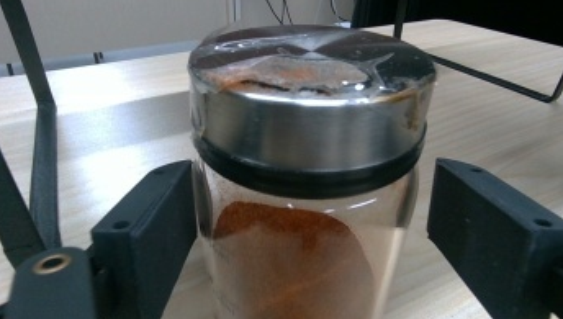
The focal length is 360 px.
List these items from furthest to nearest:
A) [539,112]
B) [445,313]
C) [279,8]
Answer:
[279,8] > [539,112] > [445,313]

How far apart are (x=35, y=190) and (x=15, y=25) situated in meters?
0.147

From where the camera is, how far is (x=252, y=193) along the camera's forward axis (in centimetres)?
6.8

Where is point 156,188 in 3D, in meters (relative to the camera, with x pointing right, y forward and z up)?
(-0.029, 0.082, -0.007)

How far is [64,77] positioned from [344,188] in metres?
0.366

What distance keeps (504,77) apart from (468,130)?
131 millimetres

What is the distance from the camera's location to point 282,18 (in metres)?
1.634

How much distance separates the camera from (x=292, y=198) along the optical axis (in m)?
0.066

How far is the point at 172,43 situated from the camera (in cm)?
143.6

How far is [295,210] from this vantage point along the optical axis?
67 mm

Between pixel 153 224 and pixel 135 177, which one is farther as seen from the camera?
pixel 135 177

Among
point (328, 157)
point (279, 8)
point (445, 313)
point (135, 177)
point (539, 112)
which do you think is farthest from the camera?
point (279, 8)

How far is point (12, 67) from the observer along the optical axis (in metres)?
1.160

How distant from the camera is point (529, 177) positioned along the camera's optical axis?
0.693 ft

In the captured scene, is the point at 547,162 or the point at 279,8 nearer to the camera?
the point at 547,162

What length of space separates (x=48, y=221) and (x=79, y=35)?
52.31 inches

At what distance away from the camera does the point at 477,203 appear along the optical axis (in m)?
0.080

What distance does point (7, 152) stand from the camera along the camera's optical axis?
237mm

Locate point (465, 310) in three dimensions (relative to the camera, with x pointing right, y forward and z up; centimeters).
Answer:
(7.3, 13.9, -5.9)

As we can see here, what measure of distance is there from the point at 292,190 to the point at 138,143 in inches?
8.09

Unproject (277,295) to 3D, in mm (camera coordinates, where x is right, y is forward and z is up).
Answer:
(-1, 77, -29)

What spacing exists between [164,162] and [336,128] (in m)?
0.184

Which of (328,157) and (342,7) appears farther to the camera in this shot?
(342,7)
